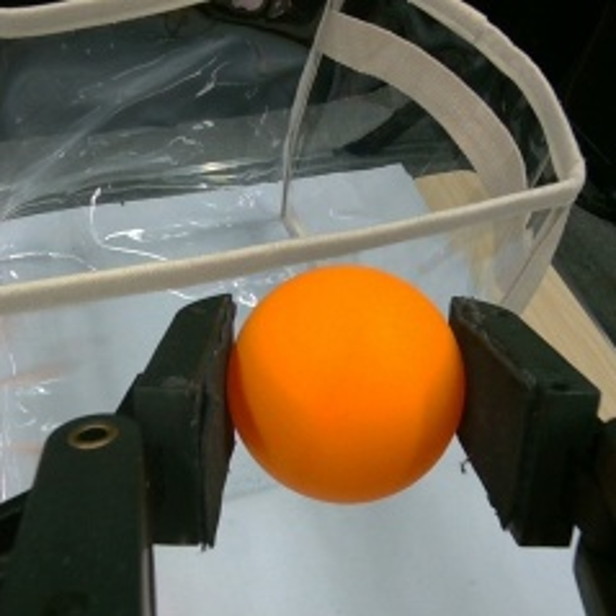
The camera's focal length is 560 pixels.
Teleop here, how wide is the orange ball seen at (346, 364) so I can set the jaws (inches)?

~1.5 inches

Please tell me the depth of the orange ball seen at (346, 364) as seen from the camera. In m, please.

~0.086 metres

